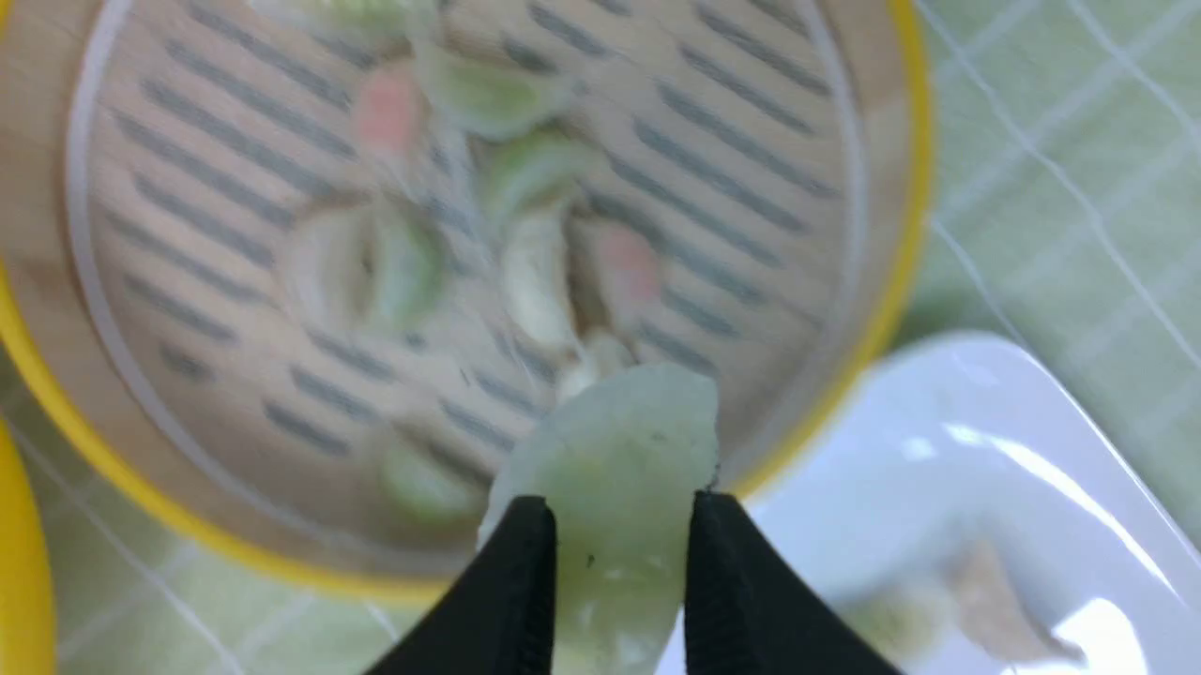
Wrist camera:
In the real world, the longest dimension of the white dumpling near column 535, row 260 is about 0.042 meters.
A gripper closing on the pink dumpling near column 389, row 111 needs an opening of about 0.022 meters.
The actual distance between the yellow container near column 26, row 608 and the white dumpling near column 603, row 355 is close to 0.157 meters.
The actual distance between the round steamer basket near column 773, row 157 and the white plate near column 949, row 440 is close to 0.120 meters.
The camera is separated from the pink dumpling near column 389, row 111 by 0.251 meters.
